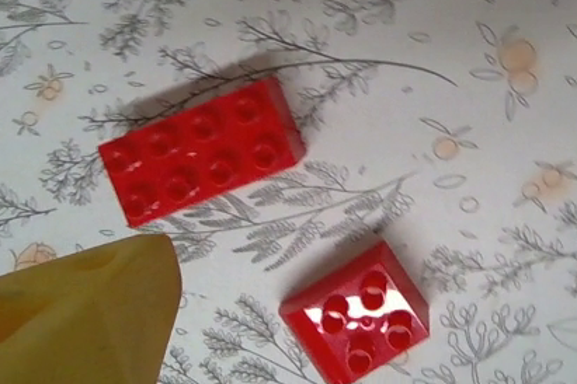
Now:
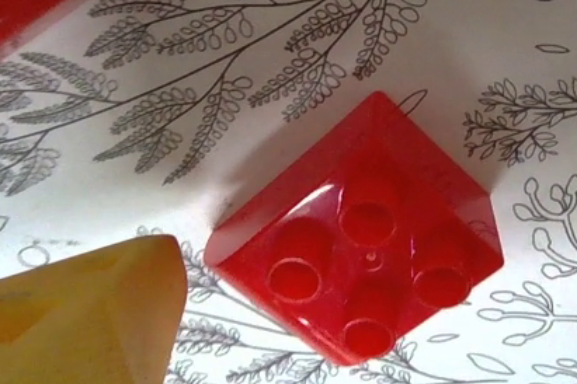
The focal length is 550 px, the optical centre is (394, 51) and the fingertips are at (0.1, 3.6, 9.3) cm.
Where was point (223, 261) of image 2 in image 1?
[292, 313]
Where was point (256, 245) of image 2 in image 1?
[313, 306]
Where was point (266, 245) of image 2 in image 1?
[319, 306]
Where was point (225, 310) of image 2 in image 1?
[272, 354]
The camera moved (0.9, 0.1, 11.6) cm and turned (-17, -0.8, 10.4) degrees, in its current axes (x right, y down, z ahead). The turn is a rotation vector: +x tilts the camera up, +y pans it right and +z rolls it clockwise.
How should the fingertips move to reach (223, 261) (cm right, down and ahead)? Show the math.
Match in image 1: (292, 313)
Lens distortion: small
Without the rotation = (292, 313) rotated by (17, 0.8, -10.4) degrees = (339, 145)
Parallax in x = 339 - 223 = 116 px
Pixels from centre = 339 - 394 = -55 px
Depth = (focal length × move right - pixels from centre × move ahead) / parallax = (550 × 0.9 - (-55) × 11.6) / 116 = (495 - (-638)) / 116 = 1133 / 116 = 9.8 cm
Right of the camera = (x - centre x) × depth / focal length = (223 - 394) × 9.8 / 550 = -3.0 cm
Down from the camera = (y - centre y) × depth / focal length = (261 - 51) × 9.8 / 550 = 3.7 cm
From the fingertips = (right, down, depth) - fingertips = (-3.0, 3.7, 9.8) - (0.1, 3.6, 9.3) = (-3.1, 0.1, 0.5) cm
If I closed now, would that point be between the fingertips? maybe
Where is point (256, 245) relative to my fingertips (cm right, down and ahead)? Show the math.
Match in image 1: (313, 306)
Lens distortion: small
Without the rotation = (313, 306) rotated by (17, 0.8, -10.4) degrees = (357, 136)
Parallax in y = 136 - 245 = -109 px
Pixels from centre = 136 - 51 = 85 px
Depth = (focal length × move down - pixels from centre × move ahead) / parallax = (550 × 0.1 - 85 × 11.6) / (-109) = (55 - 986) / (-109) = -931 / (-109) = 8.5 cm
Right of the camera = (x - centre x) × depth / focal length = (256 - 394) × 8.5 / 550 = -2.1 cm
Down from the camera = (y - centre y) × depth / focal length = (245 - 51) × 8.5 / 550 = 3.0 cm
From the fingertips = (right, down, depth) - fingertips = (-2.1, 3.0, 8.5) - (0.1, 3.6, 9.3) = (-2.2, -0.6, -0.8) cm
If I closed now, would that point be between the fingertips? maybe
